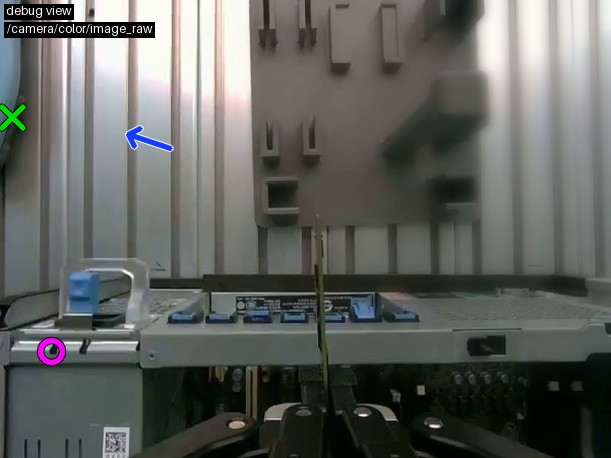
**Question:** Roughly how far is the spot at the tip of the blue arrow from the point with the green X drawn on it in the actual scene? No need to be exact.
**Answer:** Roughly 9 centimeters

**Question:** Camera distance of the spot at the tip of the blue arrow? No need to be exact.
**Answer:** Roughly 36 centimeters

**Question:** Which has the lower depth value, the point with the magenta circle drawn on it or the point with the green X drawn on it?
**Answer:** The point with the magenta circle drawn on it

